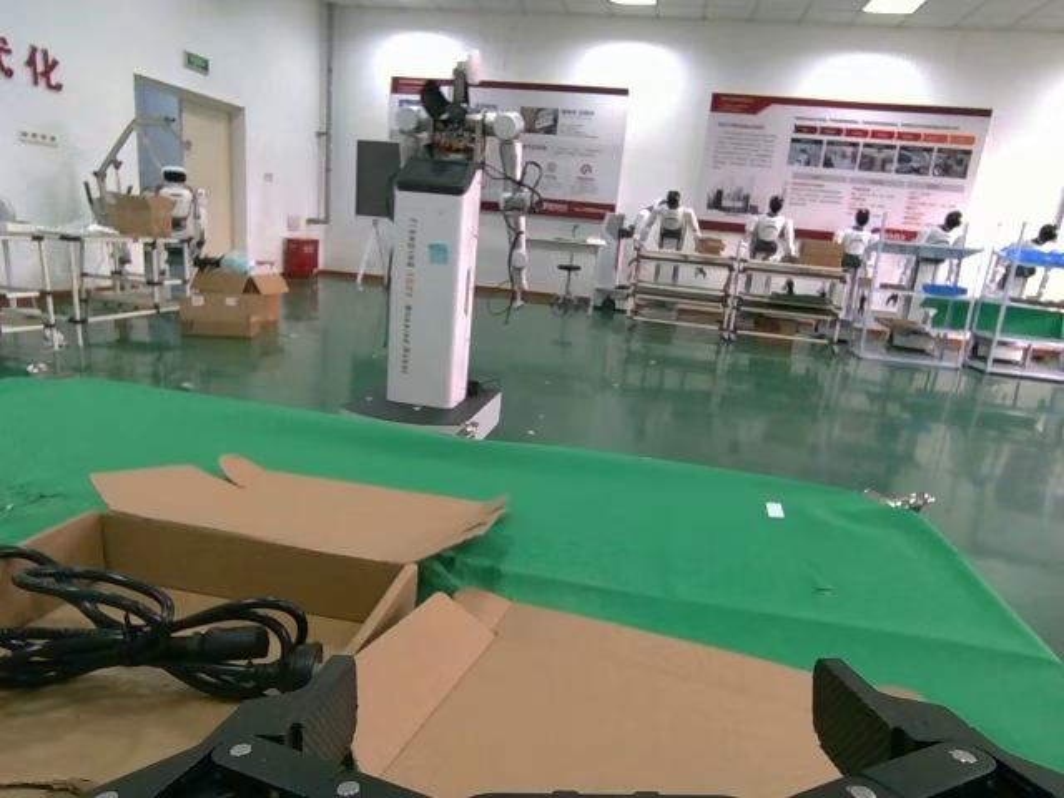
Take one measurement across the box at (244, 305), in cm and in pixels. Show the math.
Real span ≈ 69.9 cm
Endpoints: (184, 301), (280, 308)
Span in pixels = sqrt((280 - 184)^2 + (308 - 301)^2) = 96 px
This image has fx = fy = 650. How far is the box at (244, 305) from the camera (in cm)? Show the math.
Distance = focal length * real span / span in pixels = 650 * 69.9 / 96 = 473.3 cm
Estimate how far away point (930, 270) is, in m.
5.619
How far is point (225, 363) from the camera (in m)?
4.120
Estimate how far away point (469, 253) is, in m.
2.580
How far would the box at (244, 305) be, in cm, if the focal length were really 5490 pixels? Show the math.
Distance = focal length * real span / span in pixels = 5490 * 69.9 / 96 = 3997.4 cm
